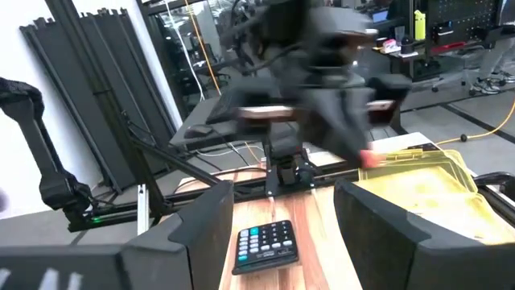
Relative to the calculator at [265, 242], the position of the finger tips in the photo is higher.
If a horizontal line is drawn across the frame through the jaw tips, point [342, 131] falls above it.
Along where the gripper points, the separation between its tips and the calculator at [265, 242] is 30.7 centimetres.
